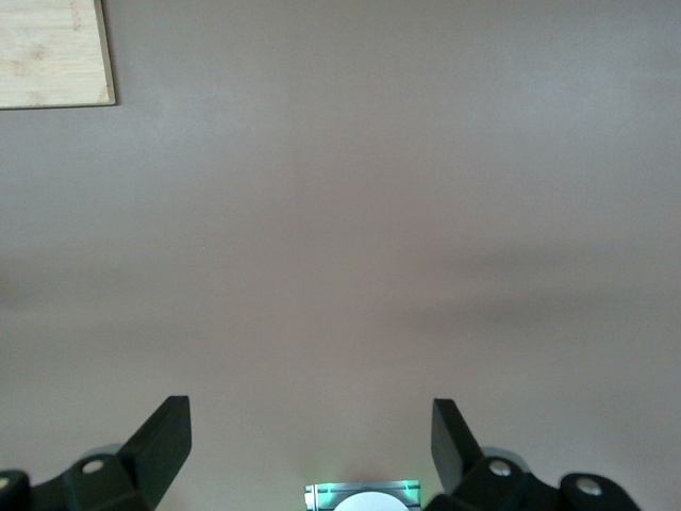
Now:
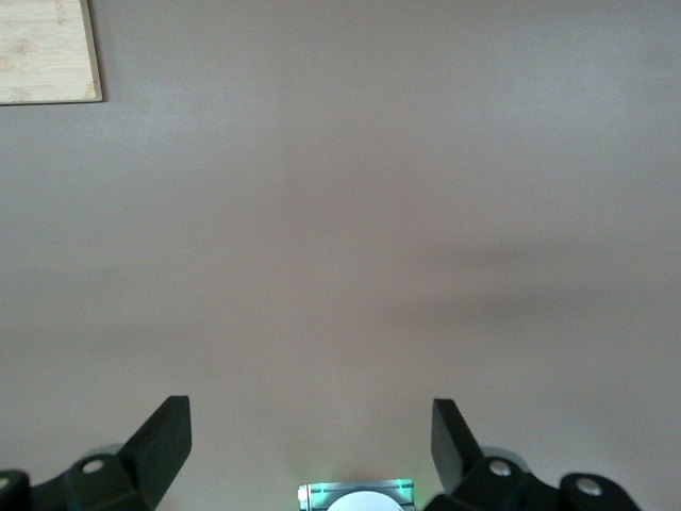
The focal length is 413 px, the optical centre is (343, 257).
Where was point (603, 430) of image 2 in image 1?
[612, 433]
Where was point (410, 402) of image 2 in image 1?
[416, 403]
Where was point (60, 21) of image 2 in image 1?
[75, 27]
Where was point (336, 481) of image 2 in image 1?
[343, 482]
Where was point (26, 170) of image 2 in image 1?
[41, 172]
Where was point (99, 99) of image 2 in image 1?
[112, 102]
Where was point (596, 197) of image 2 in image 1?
[603, 198]
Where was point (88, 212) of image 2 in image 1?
[101, 213]
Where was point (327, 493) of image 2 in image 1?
[334, 493]
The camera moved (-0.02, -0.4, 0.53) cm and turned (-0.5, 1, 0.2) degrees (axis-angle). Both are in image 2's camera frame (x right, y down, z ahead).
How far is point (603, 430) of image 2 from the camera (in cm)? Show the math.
Same point in image 1: (612, 433)
Lens distortion: small
With the camera's turn undone = (612, 433) rotated by (0.5, -1, -0.2) degrees = (601, 426)
Disparity in y = 426 - 430 = -4 px, too small to triangulate
Estimated depth: about 67.6 cm
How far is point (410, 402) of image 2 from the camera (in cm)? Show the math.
Same point in image 1: (416, 403)
Lens distortion: small
With the camera's turn undone = (416, 403) rotated by (0.5, -1, -0.2) degrees = (409, 398)
Disparity in y = 398 - 402 = -4 px, too small to triangulate
Estimated depth: about 65.6 cm
